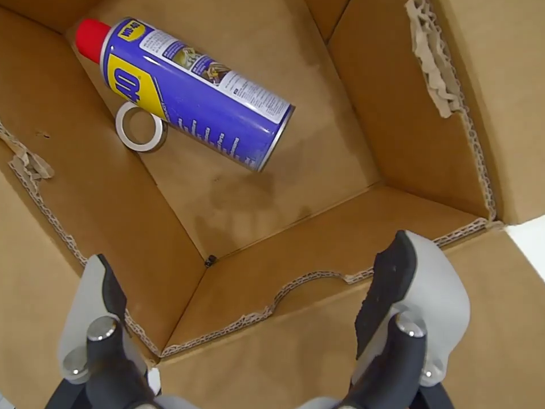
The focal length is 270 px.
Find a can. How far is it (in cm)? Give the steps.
Location: (194, 90)
Edges: (78, 27), (278, 140)
Apparent size = √((278 − 78)² + (140 − 27)²) = 230 px
True size ≈ 19.5 cm
Distance from the camera = focal length × true size ÷ apparent size = 270 × 19.5 ÷ 230 = 22.9 cm
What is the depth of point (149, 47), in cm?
20.8
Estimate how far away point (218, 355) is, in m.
0.18
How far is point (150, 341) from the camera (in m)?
0.20
